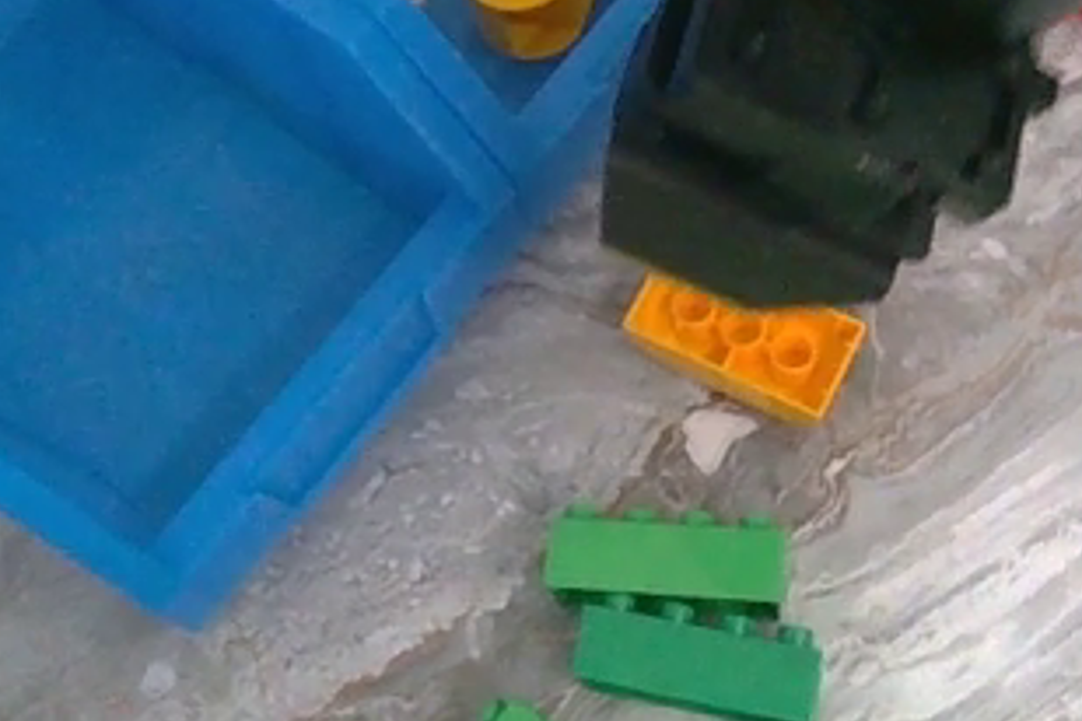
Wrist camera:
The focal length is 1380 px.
Q: Pulling the blue bin at x=106, y=194 toward the side edge of the photo it's closest to: left or right?
A: left
Q: Which item needs only a narrow doorway for the arm to carry it through, the blue bin at x=106, y=194 or the small green brick at x=737, y=673?
A: the small green brick
Q: Along a one-metre shelf, which could you line up more of, end to end: the small green brick at x=737, y=673 or the blue bin at x=106, y=194?
A: the small green brick
Q: Were the photo reflected across its horizontal midline, where would the small green brick at x=737, y=673 end up, left or right?
A: right
